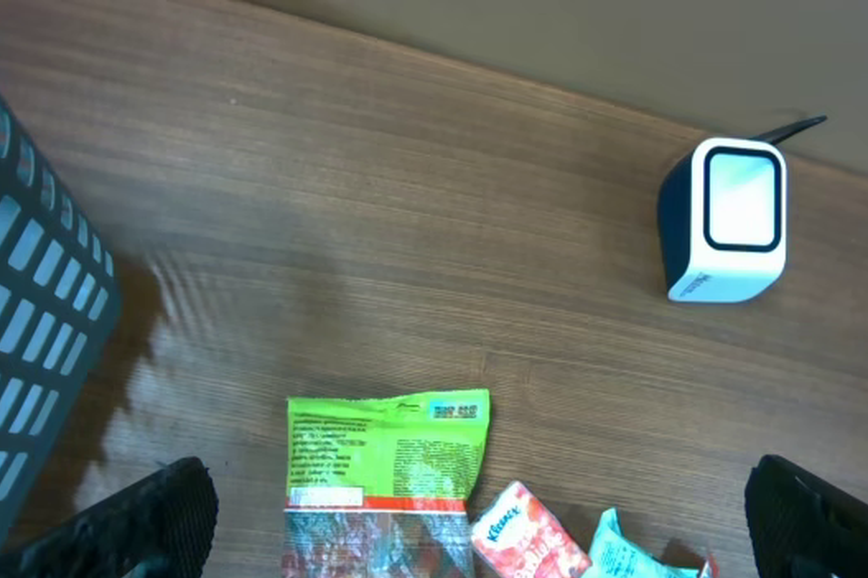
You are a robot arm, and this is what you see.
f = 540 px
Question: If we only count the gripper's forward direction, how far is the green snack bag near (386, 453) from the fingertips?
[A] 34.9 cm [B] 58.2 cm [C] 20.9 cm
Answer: [C]

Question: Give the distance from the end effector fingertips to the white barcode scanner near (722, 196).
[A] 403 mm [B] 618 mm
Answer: [A]

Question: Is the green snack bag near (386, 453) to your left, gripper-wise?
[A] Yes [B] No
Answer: [A]

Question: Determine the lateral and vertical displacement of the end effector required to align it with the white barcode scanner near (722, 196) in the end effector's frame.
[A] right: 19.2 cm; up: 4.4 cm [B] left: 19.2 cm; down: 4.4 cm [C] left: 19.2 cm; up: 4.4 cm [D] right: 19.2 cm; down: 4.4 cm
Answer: [D]

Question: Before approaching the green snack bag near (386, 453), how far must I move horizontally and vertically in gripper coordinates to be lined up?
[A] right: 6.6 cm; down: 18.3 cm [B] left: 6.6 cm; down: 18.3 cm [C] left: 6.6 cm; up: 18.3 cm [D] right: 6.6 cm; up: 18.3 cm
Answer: [B]

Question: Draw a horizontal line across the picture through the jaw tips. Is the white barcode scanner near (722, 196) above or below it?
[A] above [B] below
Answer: [A]

